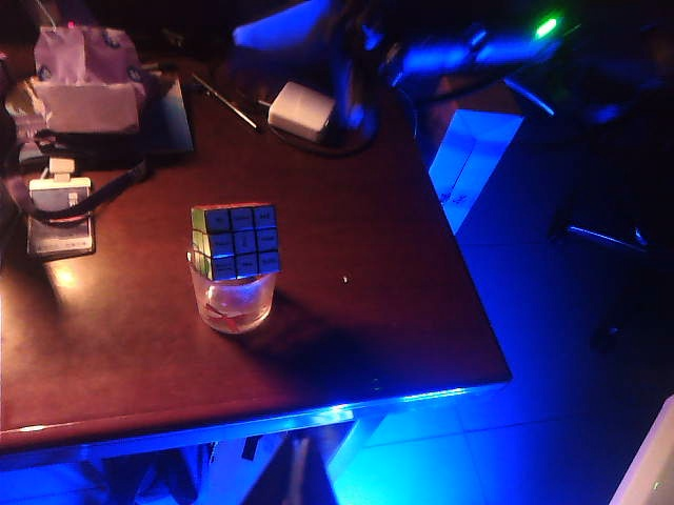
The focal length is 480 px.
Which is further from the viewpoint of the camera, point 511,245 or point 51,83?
point 511,245

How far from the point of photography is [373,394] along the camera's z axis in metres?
0.47

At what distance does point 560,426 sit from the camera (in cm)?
132.9

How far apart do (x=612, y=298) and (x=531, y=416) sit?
1.918 feet

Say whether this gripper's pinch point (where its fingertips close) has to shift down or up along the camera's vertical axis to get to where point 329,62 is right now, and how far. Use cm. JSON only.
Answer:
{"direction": "up", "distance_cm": 15.9}

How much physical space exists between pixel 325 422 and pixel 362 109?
1.076 feet

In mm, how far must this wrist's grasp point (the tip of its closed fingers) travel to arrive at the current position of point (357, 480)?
1181

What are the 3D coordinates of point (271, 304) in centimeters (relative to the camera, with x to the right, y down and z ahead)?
(-8.0, 5.4, 51.0)

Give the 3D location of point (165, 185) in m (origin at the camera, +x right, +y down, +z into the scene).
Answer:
(-0.218, -0.083, 0.580)

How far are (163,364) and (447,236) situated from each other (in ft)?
1.20

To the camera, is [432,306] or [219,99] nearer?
[432,306]

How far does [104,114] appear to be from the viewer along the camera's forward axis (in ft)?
1.83

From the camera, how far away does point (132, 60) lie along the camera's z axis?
611 millimetres

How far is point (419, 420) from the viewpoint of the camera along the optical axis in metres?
1.27

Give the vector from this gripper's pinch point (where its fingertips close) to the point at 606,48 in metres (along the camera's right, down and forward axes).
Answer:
(0.151, -0.150, 0.167)

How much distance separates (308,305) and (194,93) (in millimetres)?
378

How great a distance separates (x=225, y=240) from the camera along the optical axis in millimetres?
384

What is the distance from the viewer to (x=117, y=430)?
414mm

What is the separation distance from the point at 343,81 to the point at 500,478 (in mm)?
1213

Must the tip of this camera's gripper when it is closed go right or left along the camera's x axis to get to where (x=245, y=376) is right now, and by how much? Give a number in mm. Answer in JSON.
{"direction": "left", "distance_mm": 87}

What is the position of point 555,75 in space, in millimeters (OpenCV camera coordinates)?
(127, -109, 292)

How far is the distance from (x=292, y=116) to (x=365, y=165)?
0.12 meters

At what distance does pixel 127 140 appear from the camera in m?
0.59

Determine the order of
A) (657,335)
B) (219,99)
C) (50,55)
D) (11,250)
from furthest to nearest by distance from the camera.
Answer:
1. (657,335)
2. (219,99)
3. (50,55)
4. (11,250)

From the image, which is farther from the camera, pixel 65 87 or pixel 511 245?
pixel 511 245

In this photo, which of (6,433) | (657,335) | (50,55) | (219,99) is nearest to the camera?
(6,433)

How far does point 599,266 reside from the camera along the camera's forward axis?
67.59 inches
